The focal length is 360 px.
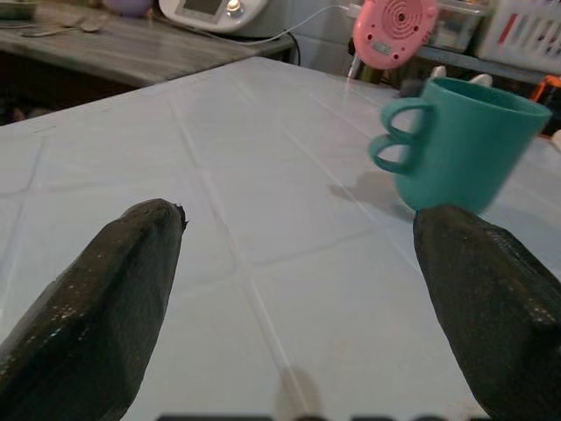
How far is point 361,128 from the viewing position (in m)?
0.437

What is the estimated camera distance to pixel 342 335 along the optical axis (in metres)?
0.165

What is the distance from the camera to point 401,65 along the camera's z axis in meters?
0.648

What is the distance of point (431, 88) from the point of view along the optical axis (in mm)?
240

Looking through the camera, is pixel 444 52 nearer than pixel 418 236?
No

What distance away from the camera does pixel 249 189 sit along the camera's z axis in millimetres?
260

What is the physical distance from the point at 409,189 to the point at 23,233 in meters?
0.246

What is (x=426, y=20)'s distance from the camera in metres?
0.607

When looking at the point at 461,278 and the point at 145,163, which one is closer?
the point at 461,278

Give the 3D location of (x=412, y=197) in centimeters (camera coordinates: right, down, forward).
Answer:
(9.9, -0.5, 27.0)

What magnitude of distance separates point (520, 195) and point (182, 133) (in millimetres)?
329

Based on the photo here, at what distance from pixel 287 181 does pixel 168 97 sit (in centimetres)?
21.4

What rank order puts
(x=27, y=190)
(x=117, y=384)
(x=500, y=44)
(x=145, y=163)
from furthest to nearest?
(x=500, y=44)
(x=145, y=163)
(x=27, y=190)
(x=117, y=384)

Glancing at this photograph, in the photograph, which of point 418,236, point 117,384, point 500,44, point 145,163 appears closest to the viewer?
point 117,384

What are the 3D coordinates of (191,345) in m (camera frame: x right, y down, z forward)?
(-0.037, 0.057, 0.145)

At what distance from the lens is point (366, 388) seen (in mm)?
144

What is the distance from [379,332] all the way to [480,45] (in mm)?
653

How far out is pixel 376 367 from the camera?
154mm

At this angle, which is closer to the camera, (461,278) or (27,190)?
(461,278)

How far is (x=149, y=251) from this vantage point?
7.3cm

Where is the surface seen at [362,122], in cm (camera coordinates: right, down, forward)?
(10.4, -10.7, 46.0)

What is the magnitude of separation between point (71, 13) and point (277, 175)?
2.573 feet

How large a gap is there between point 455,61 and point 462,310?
0.696 metres
